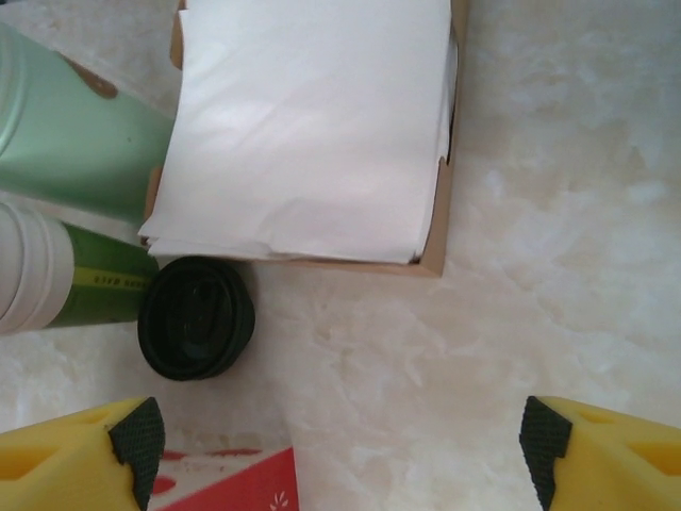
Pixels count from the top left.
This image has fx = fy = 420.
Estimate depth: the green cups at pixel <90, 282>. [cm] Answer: about 28.2 centimeters
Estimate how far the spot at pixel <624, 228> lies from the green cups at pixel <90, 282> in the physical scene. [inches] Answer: about 13.1 inches
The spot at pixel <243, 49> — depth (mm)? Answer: about 300 millimeters
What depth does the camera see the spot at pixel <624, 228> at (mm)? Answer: about 230 millimeters
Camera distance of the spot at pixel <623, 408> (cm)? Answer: about 21.8 centimeters
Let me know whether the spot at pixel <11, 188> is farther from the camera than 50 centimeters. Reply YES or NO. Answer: NO
